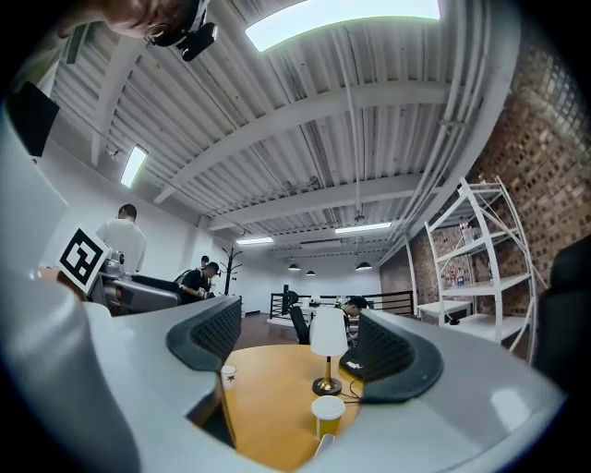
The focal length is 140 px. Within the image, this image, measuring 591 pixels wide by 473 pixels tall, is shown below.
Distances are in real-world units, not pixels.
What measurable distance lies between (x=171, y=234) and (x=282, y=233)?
315.7 cm

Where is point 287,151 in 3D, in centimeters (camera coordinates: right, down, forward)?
(-13.3, -113.5, 176.3)

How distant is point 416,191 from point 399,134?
936mm

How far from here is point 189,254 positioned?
10.140ft

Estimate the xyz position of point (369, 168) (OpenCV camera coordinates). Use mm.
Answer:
(1163, -1030, 1965)

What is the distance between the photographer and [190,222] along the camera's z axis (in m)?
3.182

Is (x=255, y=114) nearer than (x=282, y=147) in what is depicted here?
Yes

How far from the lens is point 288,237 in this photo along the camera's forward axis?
4.647 m

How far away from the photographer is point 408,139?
4.480ft

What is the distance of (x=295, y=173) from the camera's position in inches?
85.15

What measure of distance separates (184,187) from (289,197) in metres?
2.226

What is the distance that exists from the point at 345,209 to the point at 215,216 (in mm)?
3412

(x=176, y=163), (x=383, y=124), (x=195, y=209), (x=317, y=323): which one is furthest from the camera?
(x=195, y=209)

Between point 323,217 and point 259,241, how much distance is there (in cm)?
178.9

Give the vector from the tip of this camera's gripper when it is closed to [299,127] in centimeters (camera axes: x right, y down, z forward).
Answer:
(3.6, -132.1, 132.3)

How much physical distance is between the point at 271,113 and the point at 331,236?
348.7 cm

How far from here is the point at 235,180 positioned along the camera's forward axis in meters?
2.286

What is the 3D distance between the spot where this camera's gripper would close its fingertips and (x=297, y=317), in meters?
1.615

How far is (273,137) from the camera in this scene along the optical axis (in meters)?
1.558

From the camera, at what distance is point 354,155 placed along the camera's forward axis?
5.805ft

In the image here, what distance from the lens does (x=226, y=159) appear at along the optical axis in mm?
1842

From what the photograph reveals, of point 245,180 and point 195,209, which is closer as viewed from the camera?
point 245,180

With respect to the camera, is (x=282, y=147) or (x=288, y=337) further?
(x=288, y=337)

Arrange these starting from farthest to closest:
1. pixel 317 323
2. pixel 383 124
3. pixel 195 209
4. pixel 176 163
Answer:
1. pixel 195 209
2. pixel 176 163
3. pixel 383 124
4. pixel 317 323

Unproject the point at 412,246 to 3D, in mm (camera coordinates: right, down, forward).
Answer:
(3033, 352, 3044)

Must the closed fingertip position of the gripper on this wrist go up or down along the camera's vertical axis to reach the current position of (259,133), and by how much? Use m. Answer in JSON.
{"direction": "up", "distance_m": 1.093}

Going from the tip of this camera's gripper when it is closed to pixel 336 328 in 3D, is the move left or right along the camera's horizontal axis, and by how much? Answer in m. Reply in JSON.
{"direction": "right", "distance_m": 0.156}
